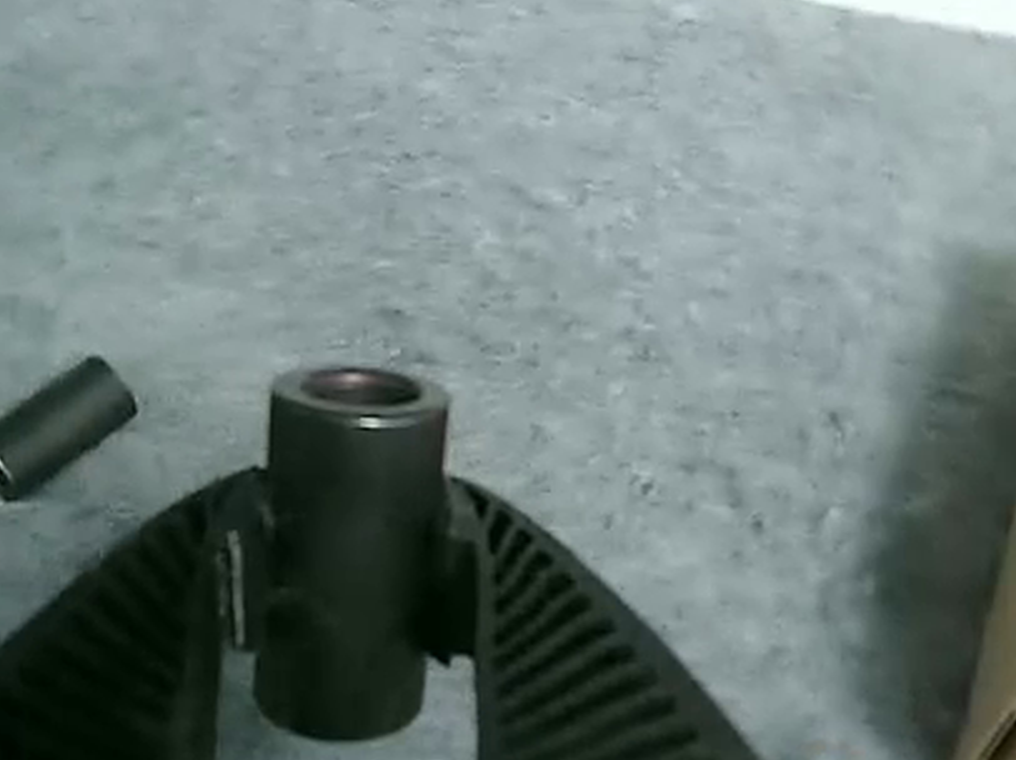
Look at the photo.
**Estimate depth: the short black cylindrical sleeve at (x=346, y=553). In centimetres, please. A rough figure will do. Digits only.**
11

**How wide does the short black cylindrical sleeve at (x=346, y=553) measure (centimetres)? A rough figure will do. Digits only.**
2

